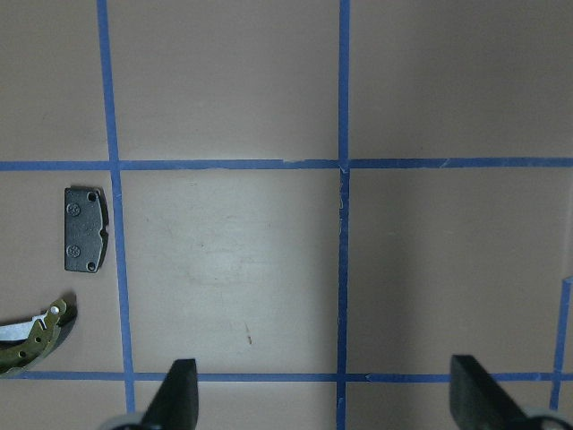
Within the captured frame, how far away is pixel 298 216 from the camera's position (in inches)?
17.33

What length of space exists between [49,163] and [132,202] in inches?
3.72

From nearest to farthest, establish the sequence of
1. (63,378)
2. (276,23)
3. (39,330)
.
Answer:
1. (276,23)
2. (39,330)
3. (63,378)

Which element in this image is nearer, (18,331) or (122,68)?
(122,68)

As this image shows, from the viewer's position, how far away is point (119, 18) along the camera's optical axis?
412 millimetres

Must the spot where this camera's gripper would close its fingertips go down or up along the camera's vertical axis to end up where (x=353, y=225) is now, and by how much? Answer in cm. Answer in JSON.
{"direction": "up", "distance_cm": 4.8}

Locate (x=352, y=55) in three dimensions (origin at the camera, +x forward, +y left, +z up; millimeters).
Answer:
(413, -63, 160)

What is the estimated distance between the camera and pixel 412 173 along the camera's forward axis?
43.1 centimetres

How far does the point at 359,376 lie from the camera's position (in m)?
0.468

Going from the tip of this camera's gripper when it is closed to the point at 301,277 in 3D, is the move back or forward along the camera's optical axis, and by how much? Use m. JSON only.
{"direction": "forward", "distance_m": 0.291}

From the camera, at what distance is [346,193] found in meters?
0.435

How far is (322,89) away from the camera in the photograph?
1.374ft

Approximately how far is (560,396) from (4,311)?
63.4cm

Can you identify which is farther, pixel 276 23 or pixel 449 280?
pixel 449 280

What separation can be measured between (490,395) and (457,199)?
1.132ft

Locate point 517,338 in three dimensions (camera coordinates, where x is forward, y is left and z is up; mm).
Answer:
(457, -252, -134)

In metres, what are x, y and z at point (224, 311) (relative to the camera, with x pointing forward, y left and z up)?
(0.459, 0.071, -0.105)

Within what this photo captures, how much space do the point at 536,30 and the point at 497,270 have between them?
246 mm

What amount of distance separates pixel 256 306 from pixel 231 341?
5.0 cm

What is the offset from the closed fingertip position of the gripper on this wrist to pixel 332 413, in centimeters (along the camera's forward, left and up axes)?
(31.5, -3.8, -16.8)

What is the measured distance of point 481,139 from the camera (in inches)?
16.67

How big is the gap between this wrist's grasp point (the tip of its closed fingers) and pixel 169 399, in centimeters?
6.3

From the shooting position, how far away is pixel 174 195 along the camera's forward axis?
0.439m

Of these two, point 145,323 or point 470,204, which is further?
point 145,323

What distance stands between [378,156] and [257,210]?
138 mm

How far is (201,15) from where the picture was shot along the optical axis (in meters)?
0.410

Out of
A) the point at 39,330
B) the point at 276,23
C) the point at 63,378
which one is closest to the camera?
the point at 276,23
